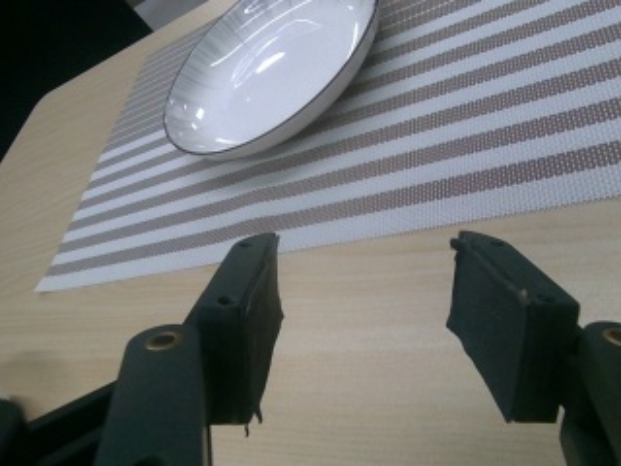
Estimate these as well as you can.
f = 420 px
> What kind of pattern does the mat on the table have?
Brownish-grey and white stripes
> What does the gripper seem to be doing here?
It is open over the table, perhaps getting ready to pick up the dish.
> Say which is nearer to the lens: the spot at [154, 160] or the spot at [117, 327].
spot at [117, 327]
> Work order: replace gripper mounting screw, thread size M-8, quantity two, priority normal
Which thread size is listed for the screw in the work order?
M-8
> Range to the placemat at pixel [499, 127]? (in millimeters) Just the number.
202
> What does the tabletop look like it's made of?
It looks like pale wood or a wood-effect laminate.
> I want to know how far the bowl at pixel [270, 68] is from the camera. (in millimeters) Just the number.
334
